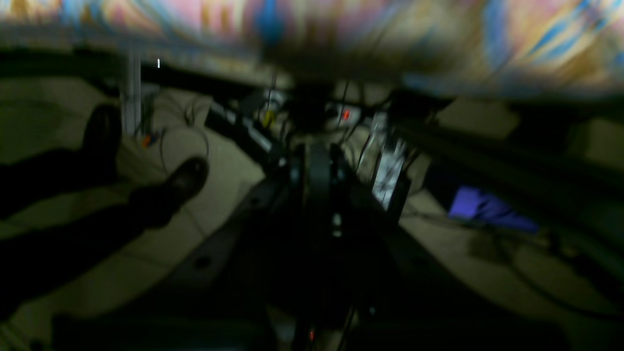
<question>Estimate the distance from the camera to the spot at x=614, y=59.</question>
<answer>0.097 m</answer>
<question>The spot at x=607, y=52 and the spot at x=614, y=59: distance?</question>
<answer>0.005 m</answer>
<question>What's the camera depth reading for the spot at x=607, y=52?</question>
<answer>0.096 m</answer>
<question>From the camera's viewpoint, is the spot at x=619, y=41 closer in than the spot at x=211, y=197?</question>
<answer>yes</answer>
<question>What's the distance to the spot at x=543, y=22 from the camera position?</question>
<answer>0.093 m</answer>
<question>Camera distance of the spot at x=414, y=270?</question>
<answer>0.061 m</answer>
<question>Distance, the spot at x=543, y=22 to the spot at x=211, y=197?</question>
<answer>0.751 m</answer>
